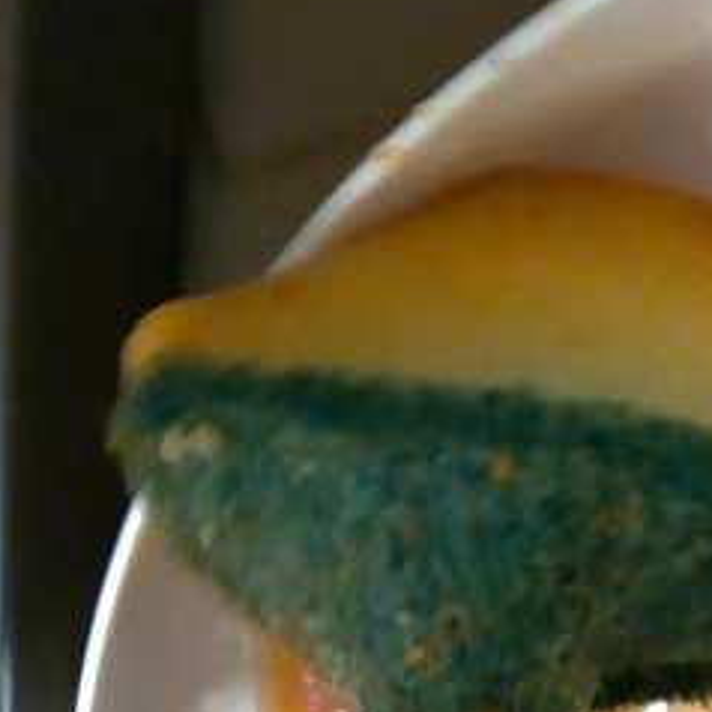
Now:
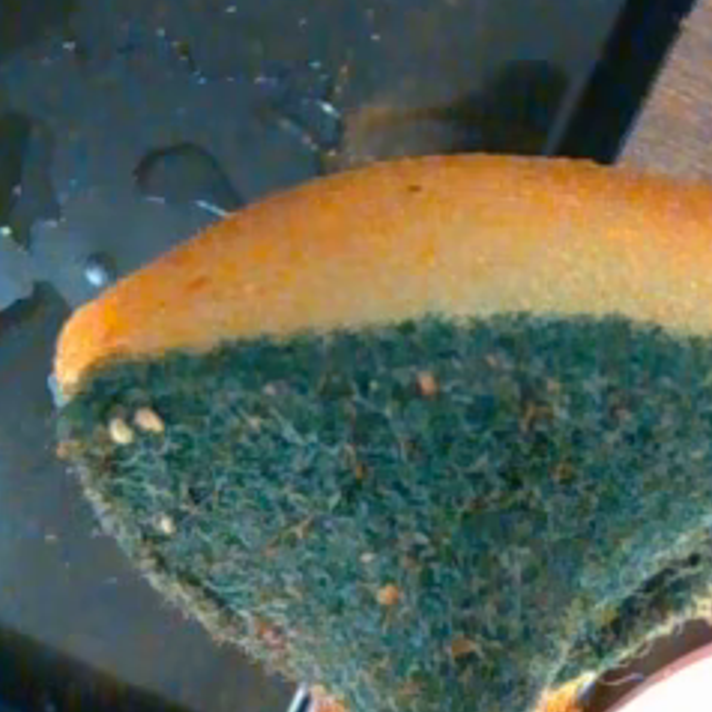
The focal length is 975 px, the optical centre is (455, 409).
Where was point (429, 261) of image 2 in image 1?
moved
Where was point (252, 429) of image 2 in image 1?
moved
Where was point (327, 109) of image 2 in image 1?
out of view
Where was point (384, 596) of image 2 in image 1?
moved
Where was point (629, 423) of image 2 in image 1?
moved
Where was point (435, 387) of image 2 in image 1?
moved
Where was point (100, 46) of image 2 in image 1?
out of view
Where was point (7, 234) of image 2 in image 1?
out of view
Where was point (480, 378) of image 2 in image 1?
moved
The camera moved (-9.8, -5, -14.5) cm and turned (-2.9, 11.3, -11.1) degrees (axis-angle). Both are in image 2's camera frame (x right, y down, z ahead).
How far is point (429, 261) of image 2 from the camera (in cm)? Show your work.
Same point in image 1: it moved, so can't triangulate
Depth by eye ≈ 7.0 cm
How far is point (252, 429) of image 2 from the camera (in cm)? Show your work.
Same point in image 1: it moved, so can't triangulate
Depth by eye ≈ 6.8 cm
